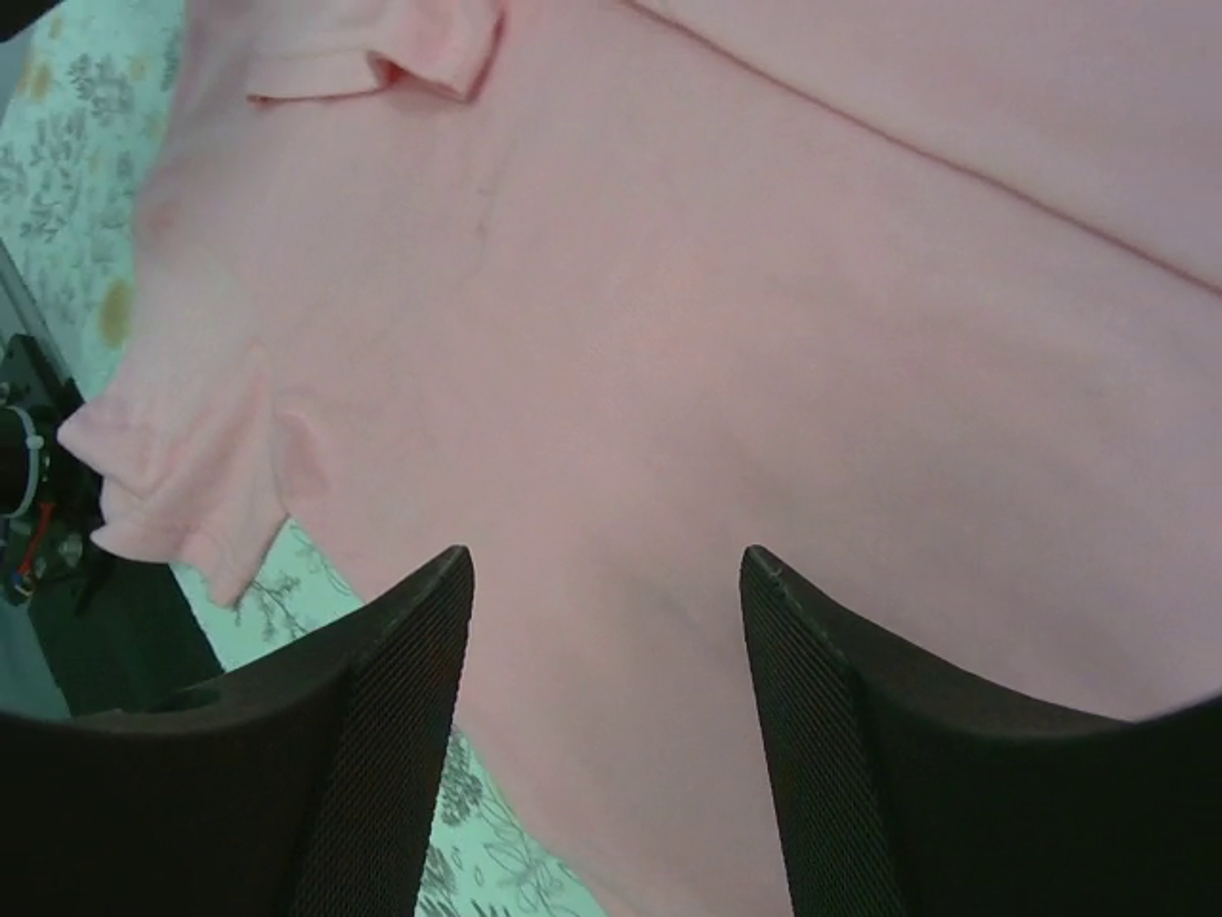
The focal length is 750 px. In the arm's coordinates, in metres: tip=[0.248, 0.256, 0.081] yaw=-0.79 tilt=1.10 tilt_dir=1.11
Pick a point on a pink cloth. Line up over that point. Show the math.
Pink cloth: pixel (621, 319)
Going straight down, the gripper lands at: (739, 564)
Gap right in the picture ≈ -0.036 m
Gap up in the picture ≈ 0.075 m
Picture right, in the arm's axes = (cos(yaw), sin(yaw)) = (cos(-0.79), sin(-0.79)) = (0.704, -0.710)
Picture up, in the arm's axes = (-sin(yaw), cos(yaw)) = (0.710, 0.704)
Move = gap right × picture right + gap up × picture up = -0.036 × (0.704, -0.710) + 0.075 × (0.710, 0.704) = (0.028, 0.078) m
New position = tip + move = (0.248, 0.256) + (0.028, 0.078) = (0.276, 0.334) m
Distance to move = √(0.028² + 0.078²) = 0.083 m
Lined up already (within 0.02 m)? 0.083 ≥ 0.02, so no
